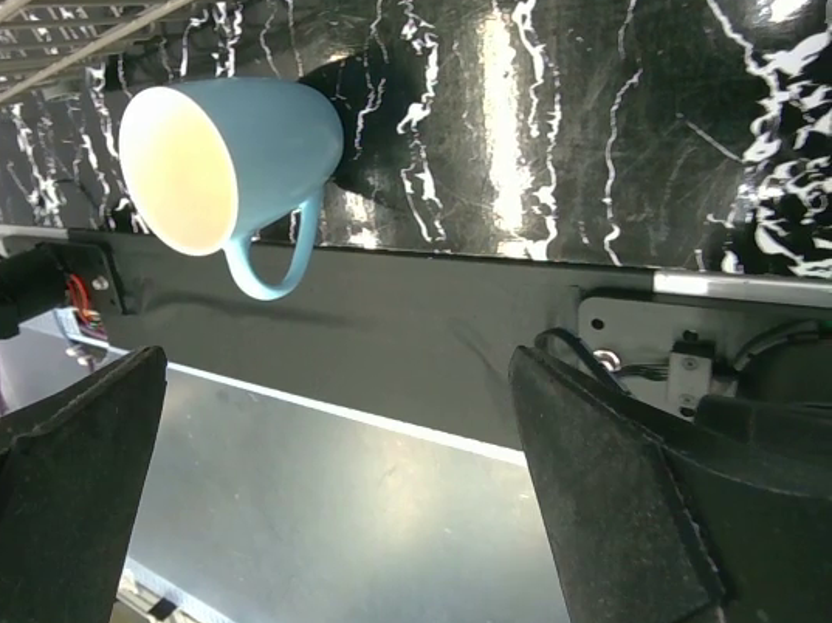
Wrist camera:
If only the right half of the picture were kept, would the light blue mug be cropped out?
yes

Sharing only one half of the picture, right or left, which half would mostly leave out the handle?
right

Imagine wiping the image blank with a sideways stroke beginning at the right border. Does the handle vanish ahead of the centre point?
no

